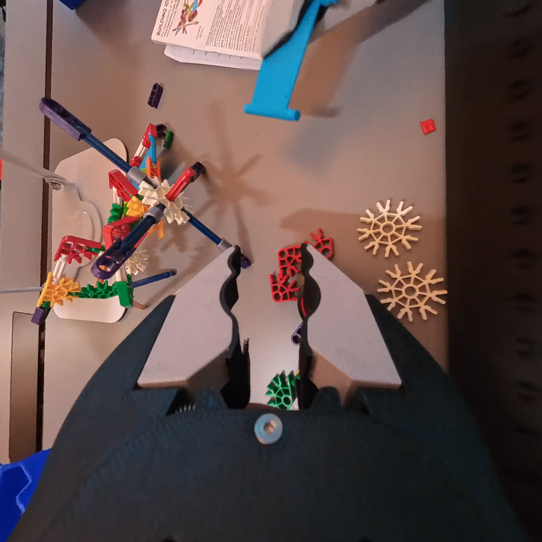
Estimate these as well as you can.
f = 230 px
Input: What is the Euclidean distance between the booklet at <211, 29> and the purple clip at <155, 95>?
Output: ~8.8cm
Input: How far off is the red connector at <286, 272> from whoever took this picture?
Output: Estimated at 18.7cm.
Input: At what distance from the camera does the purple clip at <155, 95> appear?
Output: Maybe 24.7cm.
